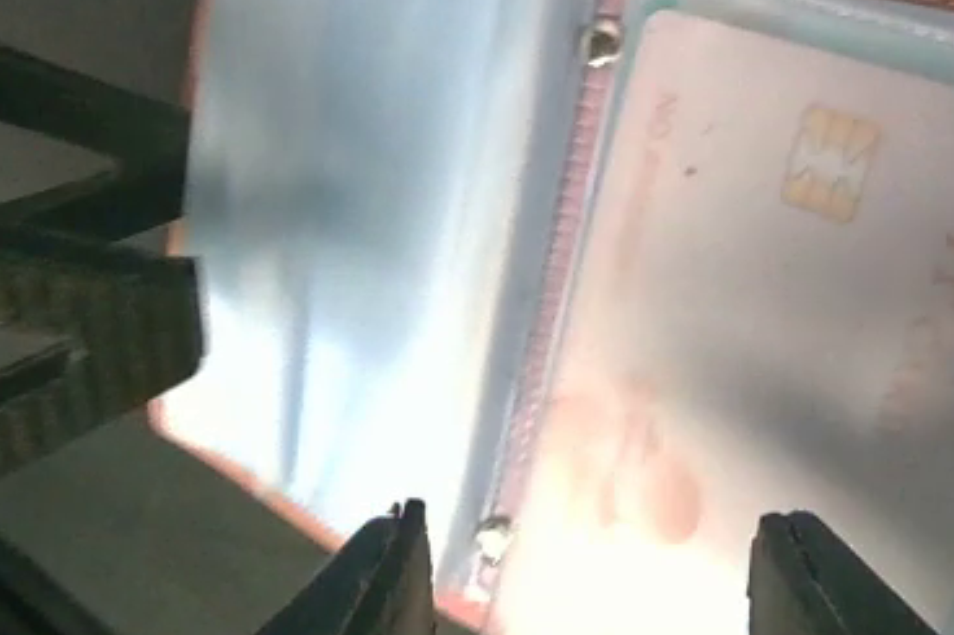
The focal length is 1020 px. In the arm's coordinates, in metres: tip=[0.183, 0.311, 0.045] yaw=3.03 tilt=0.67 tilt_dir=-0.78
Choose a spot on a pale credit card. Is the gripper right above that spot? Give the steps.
Pale credit card: at (841, 250)
Where the gripper would land: (728, 479)
Error right in the image ≈ 0.013 m
Error up in the image ≈ 0.029 m
Image right, in the arm's axes = (cos(yaw), sin(yaw)) = (cos(3.03), sin(3.03)) = (-0.994, 0.111)
Image up, in the arm's axes = (-sin(yaw), cos(yaw)) = (-0.111, -0.994)
Move = error right × image right + error up × image up = 0.013 × (-0.994, 0.111) + 0.029 × (-0.111, -0.994) = (-0.016, -0.027) m
Target = tip + move = (0.183, 0.311) + (-0.016, -0.027) = (0.167, 0.284) m
Length of the move = √((-0.016)² + (-0.027)²) = 0.031 m
Lined up (within 0.02 m)? 0.031 ≥ 0.02, so no
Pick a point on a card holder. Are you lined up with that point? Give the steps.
Card holder: at (431, 68)
Where the gripper would land: (728, 479)
Error right in the image ≈ -0.046 m
Error up in the image ≈ 0.051 m
Image right, in the arm's axes = (cos(yaw), sin(yaw)) = (cos(3.03), sin(3.03)) = (-0.994, 0.111)
Image up, in the arm's axes = (-sin(yaw), cos(yaw)) = (-0.111, -0.994)
Move = error right × image right + error up × image up = -0.046 × (-0.994, 0.111) + 0.051 × (-0.111, -0.994) = (0.040, -0.056) m
Target = tip + move = (0.183, 0.311) + (0.040, -0.056) = (0.223, 0.255) m
Length of the move = √(0.040² + (-0.056)²) = 0.069 m
Lined up (within 0.02 m)? 0.069 ≥ 0.02, so no
